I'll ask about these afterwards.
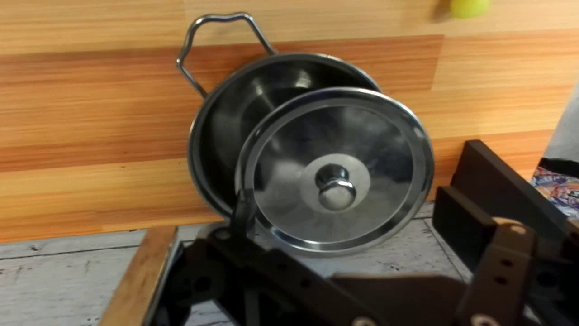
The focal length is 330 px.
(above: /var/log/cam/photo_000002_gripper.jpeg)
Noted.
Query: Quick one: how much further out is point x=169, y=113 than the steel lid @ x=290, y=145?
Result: ~2.4 cm
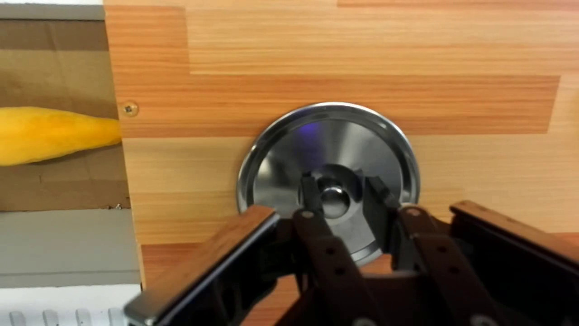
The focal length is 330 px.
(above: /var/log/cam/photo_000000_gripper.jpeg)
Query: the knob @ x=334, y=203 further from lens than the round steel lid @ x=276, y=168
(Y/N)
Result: N
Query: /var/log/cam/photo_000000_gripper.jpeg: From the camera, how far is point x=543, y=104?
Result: ~17.5 cm
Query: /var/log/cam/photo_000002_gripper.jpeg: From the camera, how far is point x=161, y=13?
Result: ~14.7 cm
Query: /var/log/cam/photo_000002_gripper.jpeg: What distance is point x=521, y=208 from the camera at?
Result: ~16.4 cm
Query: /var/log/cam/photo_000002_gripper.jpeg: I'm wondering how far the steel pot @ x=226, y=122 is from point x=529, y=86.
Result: ~17.1 cm
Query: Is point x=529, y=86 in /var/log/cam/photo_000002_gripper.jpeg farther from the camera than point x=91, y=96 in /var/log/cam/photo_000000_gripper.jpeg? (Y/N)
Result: N
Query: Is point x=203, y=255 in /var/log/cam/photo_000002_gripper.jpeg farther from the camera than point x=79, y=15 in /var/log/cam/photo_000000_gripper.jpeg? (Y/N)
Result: N
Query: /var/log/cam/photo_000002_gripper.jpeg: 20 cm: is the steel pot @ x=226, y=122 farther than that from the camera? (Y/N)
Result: N
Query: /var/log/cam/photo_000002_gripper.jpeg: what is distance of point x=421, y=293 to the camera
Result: ~8.9 cm
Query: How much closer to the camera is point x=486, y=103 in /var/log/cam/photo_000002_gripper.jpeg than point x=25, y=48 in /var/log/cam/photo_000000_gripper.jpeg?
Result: 3.6 cm
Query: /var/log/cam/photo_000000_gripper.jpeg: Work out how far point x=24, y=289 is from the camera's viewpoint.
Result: ~18.7 cm
